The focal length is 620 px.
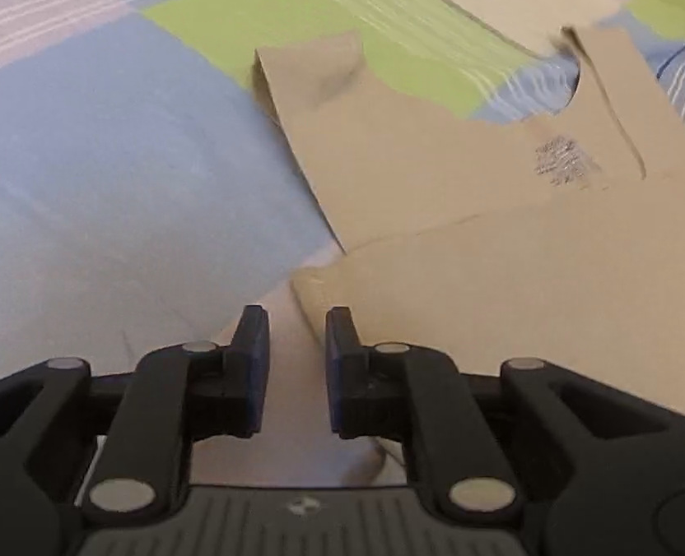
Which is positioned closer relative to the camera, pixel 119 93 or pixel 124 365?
pixel 124 365

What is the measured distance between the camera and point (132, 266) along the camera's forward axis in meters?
0.186

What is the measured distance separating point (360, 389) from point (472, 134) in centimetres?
19.8

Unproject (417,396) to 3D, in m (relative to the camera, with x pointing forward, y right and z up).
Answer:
(0.091, 0.011, -0.018)

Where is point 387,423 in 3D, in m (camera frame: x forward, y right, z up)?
(0.106, 0.008, -0.025)

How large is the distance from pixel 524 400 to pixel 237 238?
0.447 ft

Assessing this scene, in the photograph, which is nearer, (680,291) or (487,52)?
(680,291)

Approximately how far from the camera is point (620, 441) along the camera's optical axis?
72 mm

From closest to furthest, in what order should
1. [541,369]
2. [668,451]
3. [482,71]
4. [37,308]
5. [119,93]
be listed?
[668,451], [541,369], [37,308], [119,93], [482,71]

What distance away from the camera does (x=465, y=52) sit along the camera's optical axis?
31.9 centimetres

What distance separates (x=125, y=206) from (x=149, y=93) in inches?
2.39

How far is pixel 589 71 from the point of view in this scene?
33.6cm

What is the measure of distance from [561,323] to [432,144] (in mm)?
99

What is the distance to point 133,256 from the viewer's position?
188mm

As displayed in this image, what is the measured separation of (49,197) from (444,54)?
217mm

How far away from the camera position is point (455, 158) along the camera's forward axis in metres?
0.260

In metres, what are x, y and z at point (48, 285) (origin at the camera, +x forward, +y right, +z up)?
(0.172, -0.088, -0.005)

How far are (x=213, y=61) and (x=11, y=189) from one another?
0.111 metres

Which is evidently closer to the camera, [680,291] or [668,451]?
[668,451]

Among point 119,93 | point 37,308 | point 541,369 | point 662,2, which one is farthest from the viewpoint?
point 662,2

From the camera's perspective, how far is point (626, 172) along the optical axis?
0.292m

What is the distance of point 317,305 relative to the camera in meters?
0.195

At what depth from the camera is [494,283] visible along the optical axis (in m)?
0.218
